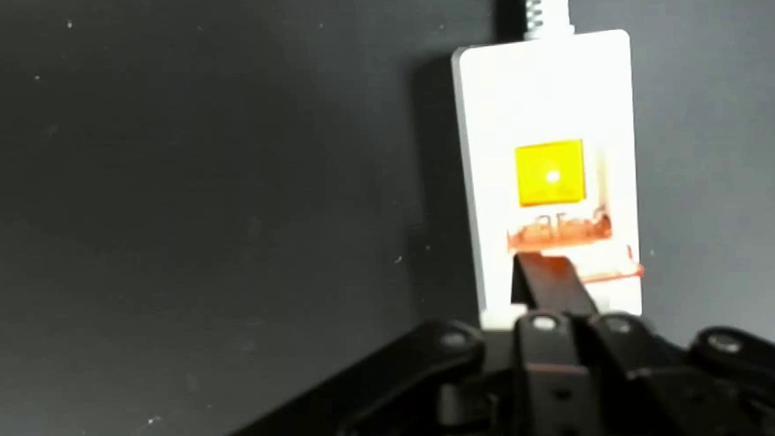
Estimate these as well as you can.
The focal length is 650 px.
Quick check: width of the switch in cm? Just the number.
2.0
Tell me the distance between the camera and the switch. Use cm. Just the number.
19.7
